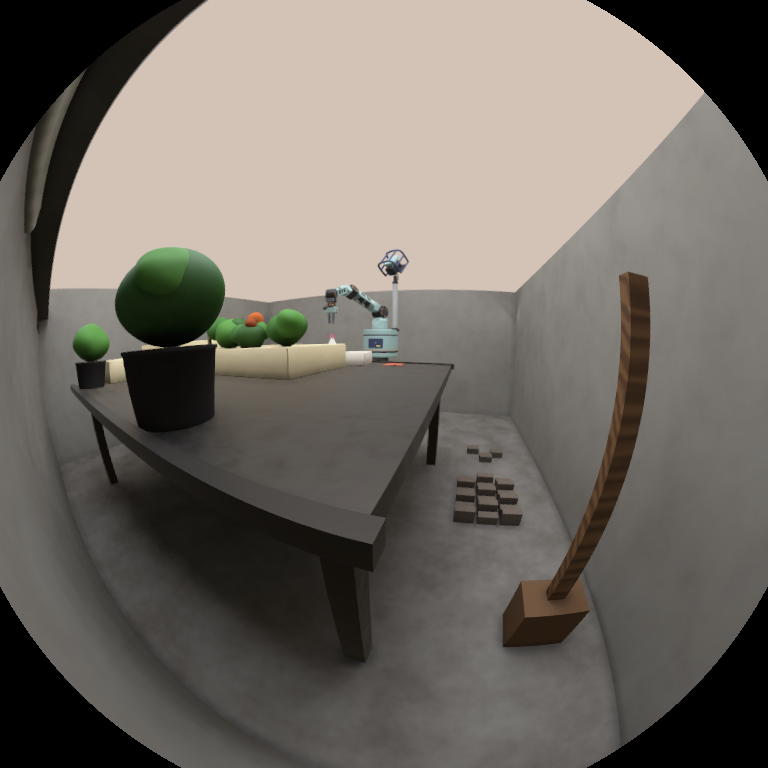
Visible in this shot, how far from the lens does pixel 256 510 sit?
0.23 m

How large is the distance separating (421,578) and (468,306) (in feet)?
9.82

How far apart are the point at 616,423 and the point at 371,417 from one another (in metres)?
0.56

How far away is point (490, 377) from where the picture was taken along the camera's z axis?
3.15 m

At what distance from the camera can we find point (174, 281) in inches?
14.52

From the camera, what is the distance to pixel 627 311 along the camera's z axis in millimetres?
353

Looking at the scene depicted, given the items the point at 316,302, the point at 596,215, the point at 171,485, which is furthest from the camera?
the point at 316,302

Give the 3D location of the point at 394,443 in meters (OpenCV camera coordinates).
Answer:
(0.018, 0.104, 0.449)

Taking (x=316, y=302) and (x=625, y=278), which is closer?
(x=625, y=278)

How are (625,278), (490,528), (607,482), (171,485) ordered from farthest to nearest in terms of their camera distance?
(171,485)
(490,528)
(607,482)
(625,278)

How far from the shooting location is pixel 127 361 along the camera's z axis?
1.196ft

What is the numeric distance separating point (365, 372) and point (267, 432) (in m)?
0.97

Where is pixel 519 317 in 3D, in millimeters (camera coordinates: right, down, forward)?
(1575, -773, 2696)

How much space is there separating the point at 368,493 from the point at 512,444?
7.682ft

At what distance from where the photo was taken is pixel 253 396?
79.6cm

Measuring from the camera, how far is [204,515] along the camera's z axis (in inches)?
43.55

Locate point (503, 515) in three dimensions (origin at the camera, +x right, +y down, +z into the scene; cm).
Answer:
(62.0, 68.2, 114.2)

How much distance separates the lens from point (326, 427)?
20.72 inches

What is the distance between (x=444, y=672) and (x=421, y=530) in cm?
76.3

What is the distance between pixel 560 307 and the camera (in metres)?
1.41

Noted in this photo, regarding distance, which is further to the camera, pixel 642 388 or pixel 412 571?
pixel 412 571

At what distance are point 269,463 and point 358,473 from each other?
0.449 feet

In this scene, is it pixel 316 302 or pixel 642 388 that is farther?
pixel 316 302
